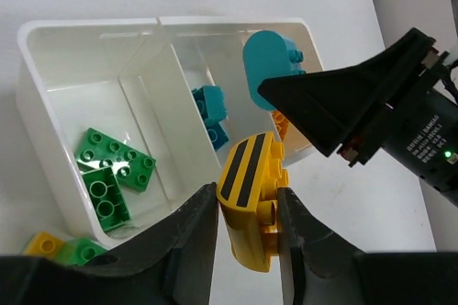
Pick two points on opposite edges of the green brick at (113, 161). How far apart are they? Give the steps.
Physical span ≈ 6.2 cm
Edge pixels: (79, 145), (149, 178)
Span in the image = √((149 − 79)² + (178 − 145)²) = 77 px
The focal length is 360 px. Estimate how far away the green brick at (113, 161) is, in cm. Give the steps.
Depth = focal length × physical span ÷ span in the image = 360 × 6.2 ÷ 77 = 29.0 cm
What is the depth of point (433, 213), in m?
0.764
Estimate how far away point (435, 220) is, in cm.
76.1
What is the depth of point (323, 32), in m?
0.620
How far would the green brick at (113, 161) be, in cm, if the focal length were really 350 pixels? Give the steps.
Depth = focal length × physical span ÷ span in the image = 350 × 6.2 ÷ 77 = 28.2 cm
